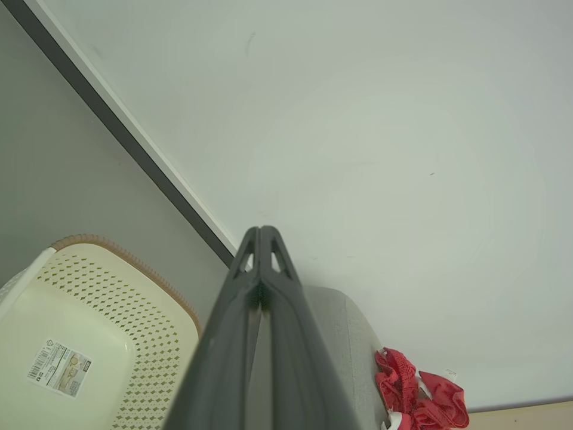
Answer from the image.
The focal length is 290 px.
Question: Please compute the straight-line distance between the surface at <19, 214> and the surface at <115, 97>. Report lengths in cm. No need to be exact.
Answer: 27

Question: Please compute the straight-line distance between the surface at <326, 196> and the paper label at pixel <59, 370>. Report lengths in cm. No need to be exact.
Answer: 57

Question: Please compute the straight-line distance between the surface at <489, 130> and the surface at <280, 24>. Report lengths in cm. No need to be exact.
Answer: 41

